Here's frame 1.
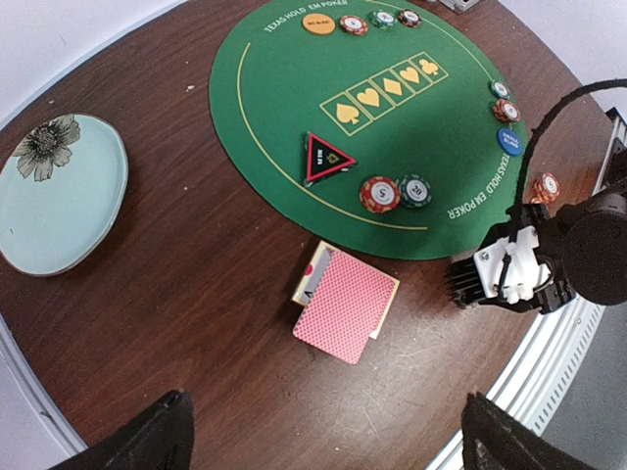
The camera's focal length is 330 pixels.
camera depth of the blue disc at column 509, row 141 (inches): 16.9
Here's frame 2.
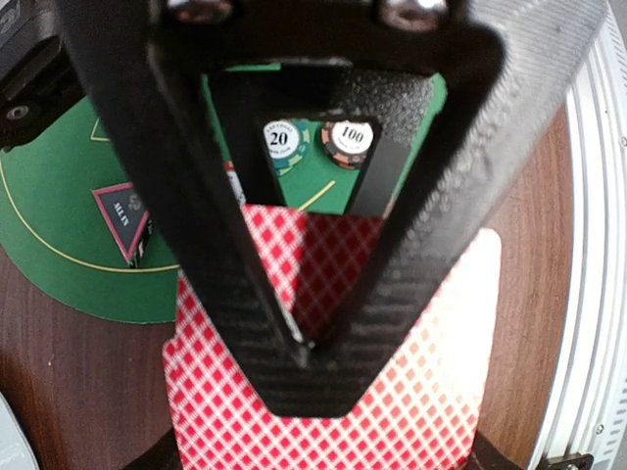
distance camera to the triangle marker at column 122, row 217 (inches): 7.7
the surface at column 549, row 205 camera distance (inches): 8.5
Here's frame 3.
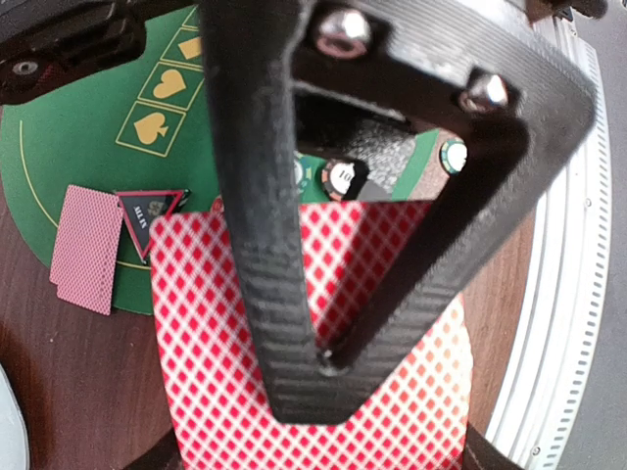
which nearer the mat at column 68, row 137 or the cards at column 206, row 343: cards
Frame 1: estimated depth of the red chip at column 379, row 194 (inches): 13.9
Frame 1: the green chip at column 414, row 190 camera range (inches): 14.6
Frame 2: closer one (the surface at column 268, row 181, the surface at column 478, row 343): surface at column 478, row 343
